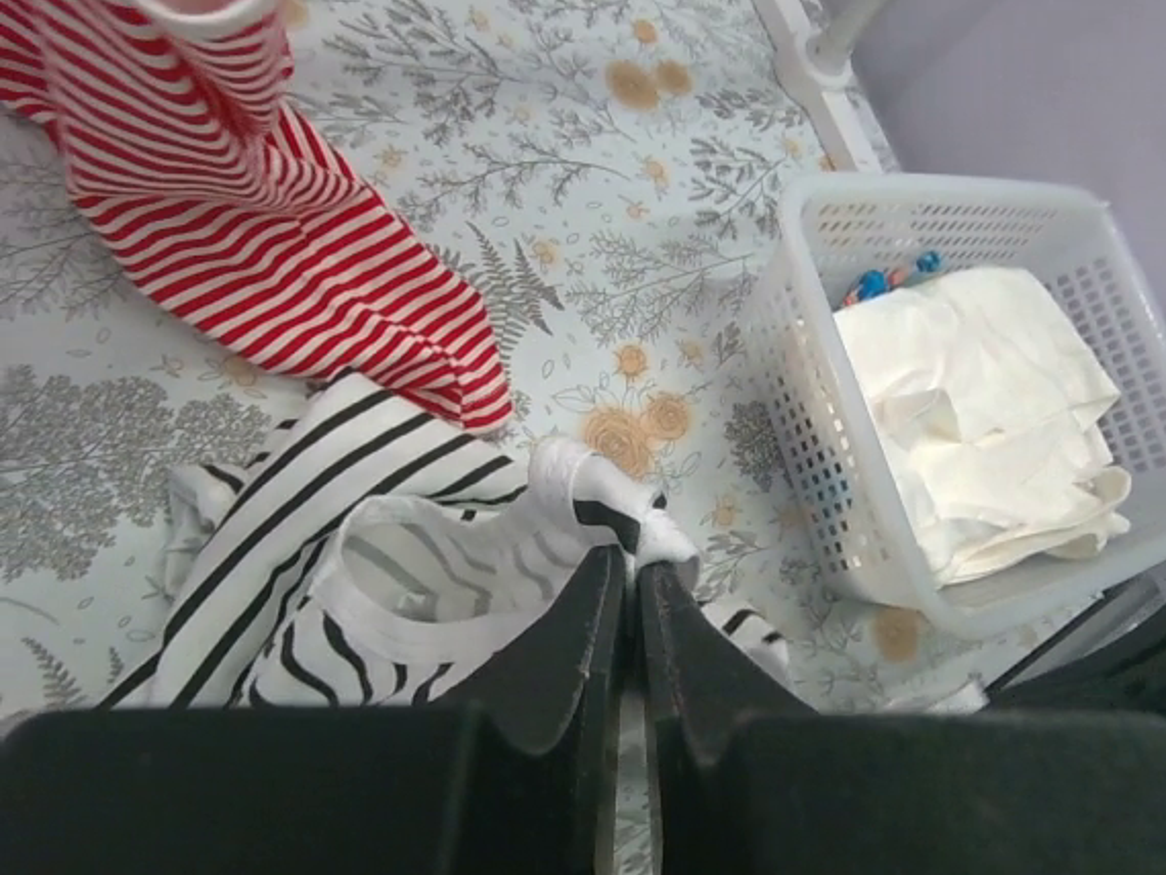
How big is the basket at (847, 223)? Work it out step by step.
Physical size ≈ 26.6 cm
Edges: (901, 176), (1053, 608)
Apparent size = √((1053 - 901)² + (608 - 176)²) = 458 px
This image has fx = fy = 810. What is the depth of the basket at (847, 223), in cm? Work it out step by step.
Depth = focal length · physical size / apparent size = 810 · 26.6 / 458 = 47.0 cm
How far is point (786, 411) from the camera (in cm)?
48.2
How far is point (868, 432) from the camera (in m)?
0.402
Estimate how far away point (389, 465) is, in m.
0.342
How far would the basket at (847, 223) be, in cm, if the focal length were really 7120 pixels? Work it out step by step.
Depth = focal length · physical size / apparent size = 7120 · 26.6 / 458 = 413.5 cm
